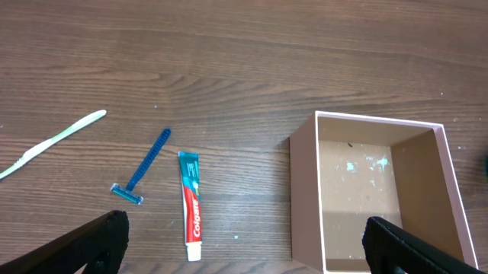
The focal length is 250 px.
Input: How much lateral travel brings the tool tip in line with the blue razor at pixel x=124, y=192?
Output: 163 mm left
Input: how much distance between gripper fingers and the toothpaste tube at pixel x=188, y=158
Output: About 274 mm
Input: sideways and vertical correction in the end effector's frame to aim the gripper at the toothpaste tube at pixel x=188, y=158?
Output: 81 mm left and 112 mm down
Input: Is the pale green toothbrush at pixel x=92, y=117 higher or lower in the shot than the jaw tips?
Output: Higher
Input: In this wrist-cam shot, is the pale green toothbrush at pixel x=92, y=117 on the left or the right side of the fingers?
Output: Left
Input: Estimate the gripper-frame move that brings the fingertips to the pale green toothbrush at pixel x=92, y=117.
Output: 225 mm left, 61 mm down and 268 mm forward
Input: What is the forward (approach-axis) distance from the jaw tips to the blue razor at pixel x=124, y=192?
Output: About 196 mm
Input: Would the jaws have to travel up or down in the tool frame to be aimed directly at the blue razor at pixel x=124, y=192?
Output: Down
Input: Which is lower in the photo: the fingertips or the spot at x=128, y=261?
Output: The spot at x=128, y=261
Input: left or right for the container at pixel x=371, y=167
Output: Right
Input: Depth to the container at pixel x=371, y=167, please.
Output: About 410 mm
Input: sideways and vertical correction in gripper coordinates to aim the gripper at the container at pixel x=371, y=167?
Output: 211 mm right and 153 mm down
